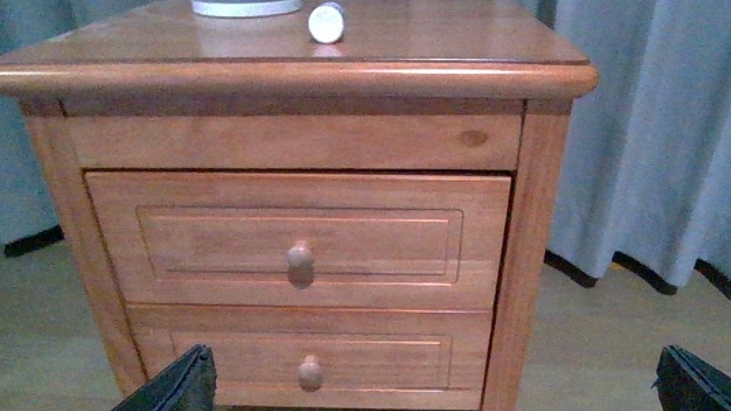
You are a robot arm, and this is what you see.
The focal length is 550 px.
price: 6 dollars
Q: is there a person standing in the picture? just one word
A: no
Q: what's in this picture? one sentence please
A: a wooden cabinet with two drawers stands in front of blue-grey curtains, with a white cylindrical object and part of a round white item on top.
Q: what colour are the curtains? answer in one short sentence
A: the curtains are blue-grey.
Q: What forward advance puts the fingertips level with the nightstand at (539, 182)?
A: Estimated 14.0 inches.
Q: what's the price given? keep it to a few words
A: 6 dollars
Q: For the nightstand at (539, 182), what's the left/right correction for the gripper?
A: Roughly 4.7 inches right for the nightstand at (539, 182).
